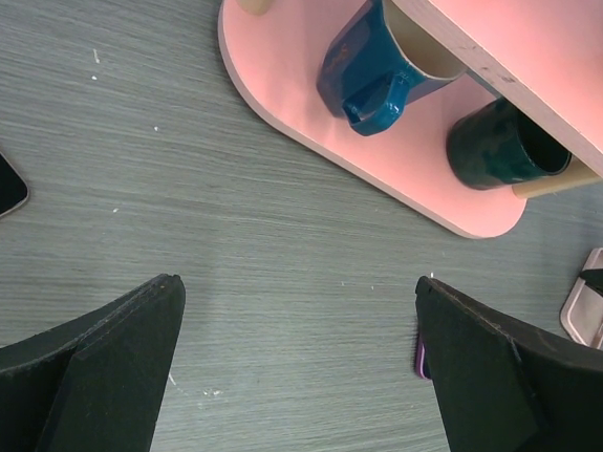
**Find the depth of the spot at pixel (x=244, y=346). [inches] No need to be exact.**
13 in

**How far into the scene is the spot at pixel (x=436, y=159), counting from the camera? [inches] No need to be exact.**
17 in

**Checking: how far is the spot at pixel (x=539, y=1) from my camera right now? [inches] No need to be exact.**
10 in

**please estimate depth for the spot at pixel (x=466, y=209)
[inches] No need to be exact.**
17 in

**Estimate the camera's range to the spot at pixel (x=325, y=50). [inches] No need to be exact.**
15 in

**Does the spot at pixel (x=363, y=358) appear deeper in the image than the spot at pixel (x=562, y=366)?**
Yes

